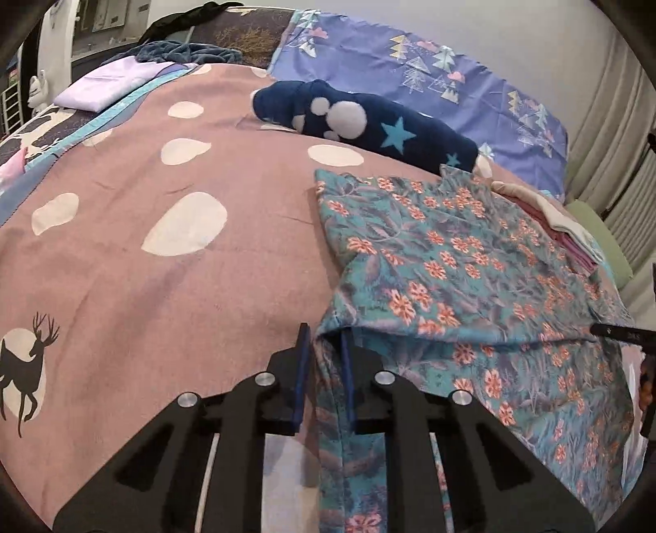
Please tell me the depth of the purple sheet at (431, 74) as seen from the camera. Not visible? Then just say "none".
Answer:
0.72 metres.
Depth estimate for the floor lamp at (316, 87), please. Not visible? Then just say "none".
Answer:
none
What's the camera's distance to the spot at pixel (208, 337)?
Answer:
0.11 metres.
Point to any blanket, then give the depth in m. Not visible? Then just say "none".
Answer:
(123, 287), 0.12 metres
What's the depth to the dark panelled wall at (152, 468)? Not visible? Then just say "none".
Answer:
none
